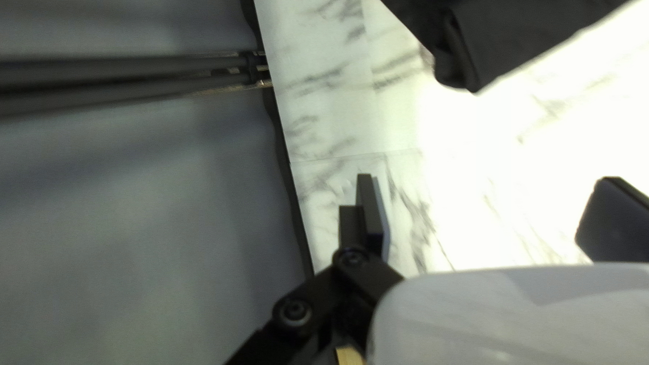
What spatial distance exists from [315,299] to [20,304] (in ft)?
0.994

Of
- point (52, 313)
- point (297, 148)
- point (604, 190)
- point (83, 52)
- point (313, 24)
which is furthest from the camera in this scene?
point (297, 148)

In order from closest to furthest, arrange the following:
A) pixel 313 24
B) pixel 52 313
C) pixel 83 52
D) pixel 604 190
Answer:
pixel 604 190
pixel 52 313
pixel 83 52
pixel 313 24

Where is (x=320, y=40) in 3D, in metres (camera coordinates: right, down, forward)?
(-0.008, -0.211, 0.508)

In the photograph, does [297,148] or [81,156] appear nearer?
[81,156]

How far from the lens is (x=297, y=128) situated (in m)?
0.567

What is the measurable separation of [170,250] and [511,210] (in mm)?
434

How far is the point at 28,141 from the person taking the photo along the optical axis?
291 millimetres

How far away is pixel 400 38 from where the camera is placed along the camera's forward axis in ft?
1.543

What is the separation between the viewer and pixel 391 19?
0.466 m

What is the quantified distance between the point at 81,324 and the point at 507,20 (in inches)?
20.15

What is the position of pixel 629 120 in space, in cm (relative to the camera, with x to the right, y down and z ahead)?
(34.3, -8.0, 41.2)

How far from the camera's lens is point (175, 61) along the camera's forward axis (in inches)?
16.30

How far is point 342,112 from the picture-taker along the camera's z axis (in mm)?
532

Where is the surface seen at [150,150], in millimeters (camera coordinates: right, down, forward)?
(-188, -44, 391)

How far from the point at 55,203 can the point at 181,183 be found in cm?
13.4

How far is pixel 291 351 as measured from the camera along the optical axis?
0.086m

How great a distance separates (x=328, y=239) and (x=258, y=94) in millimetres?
260

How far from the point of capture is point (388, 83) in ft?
1.624

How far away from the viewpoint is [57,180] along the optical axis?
1.011 ft

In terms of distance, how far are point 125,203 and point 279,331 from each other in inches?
13.10

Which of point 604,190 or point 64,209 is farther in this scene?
point 64,209
